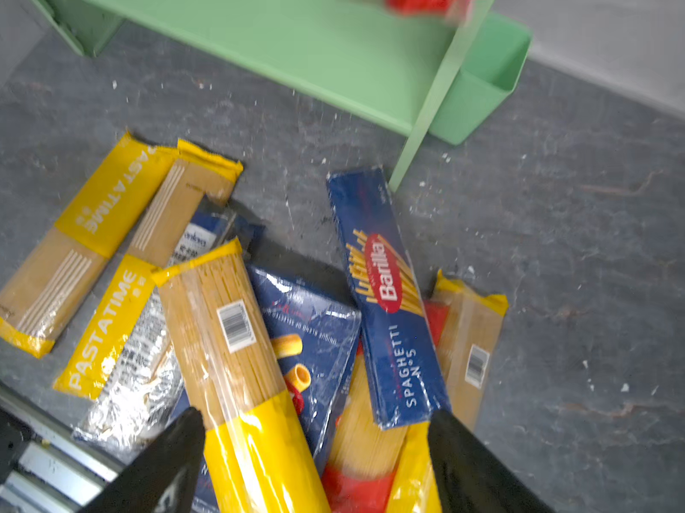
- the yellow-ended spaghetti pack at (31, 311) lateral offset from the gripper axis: left: 32.6 centimeters
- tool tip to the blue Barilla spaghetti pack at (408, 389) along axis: 12.4 centimeters
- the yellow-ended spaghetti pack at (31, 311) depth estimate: 32.2 centimeters
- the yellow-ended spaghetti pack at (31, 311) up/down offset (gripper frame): down: 10.7 centimeters
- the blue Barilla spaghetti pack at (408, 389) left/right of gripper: right
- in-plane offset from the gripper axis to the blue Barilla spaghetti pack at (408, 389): right: 8.0 centimeters; down: 13.3 centimeters
